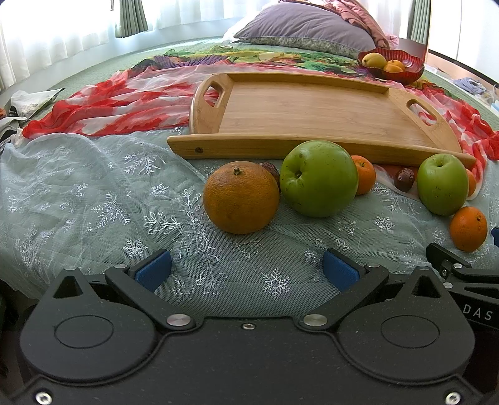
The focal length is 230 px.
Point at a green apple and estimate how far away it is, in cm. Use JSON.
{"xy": [319, 176], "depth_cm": 14.4}
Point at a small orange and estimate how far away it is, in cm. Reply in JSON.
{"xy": [366, 170], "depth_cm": 17.5}
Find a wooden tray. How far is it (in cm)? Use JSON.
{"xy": [260, 116], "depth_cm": 27.7}
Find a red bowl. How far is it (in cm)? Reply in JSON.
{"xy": [414, 66], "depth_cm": 48.1}
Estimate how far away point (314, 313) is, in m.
0.063
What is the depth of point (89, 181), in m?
0.202
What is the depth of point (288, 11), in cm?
82.5
